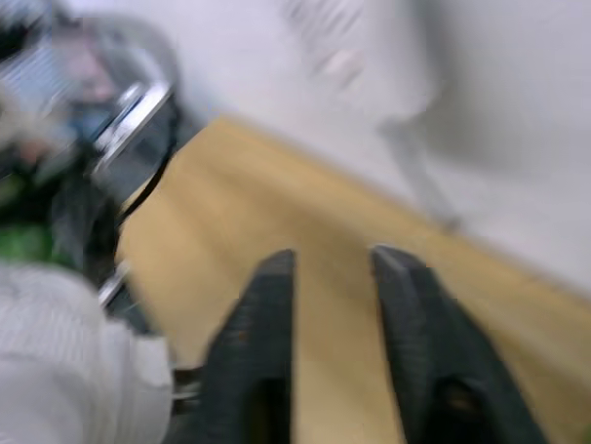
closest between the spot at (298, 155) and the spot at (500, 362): spot at (500, 362)
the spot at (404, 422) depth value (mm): 71
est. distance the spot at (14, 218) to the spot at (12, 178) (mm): 17
